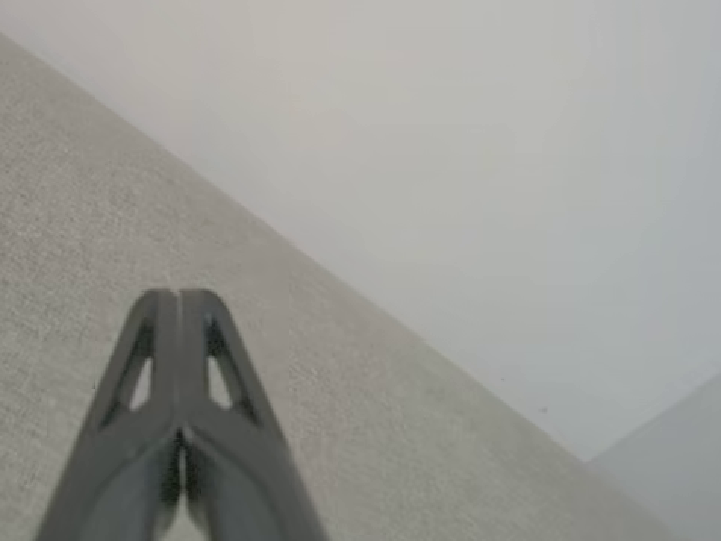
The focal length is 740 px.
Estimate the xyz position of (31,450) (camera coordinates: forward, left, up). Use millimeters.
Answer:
(228, 106, -59)

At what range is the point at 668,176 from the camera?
29.81 inches

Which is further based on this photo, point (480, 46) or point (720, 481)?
point (720, 481)

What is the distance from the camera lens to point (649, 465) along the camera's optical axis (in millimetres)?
953

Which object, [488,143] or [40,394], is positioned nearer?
[40,394]

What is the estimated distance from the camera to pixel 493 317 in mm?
816

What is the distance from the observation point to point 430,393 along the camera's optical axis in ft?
1.575

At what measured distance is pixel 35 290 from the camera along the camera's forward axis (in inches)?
10.89

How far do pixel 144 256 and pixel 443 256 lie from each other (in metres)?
0.458

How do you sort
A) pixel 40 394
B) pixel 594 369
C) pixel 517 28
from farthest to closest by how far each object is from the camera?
pixel 594 369
pixel 517 28
pixel 40 394

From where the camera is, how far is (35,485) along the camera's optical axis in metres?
0.221

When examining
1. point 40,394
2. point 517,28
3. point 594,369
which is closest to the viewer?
point 40,394

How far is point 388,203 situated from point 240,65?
0.195 m

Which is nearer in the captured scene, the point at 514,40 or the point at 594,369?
the point at 514,40

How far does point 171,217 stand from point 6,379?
0.176 meters

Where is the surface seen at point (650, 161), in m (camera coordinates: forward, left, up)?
(0.746, -0.260, 0.102)

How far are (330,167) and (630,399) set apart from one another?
435 millimetres

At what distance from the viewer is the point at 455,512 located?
39.1 centimetres

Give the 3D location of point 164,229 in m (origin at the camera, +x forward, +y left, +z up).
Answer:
(0.384, 0.103, 0.022)

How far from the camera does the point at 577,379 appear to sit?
871 millimetres

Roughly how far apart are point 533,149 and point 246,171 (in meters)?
0.264

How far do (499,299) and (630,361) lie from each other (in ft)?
0.551

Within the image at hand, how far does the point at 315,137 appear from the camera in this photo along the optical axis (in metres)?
0.690
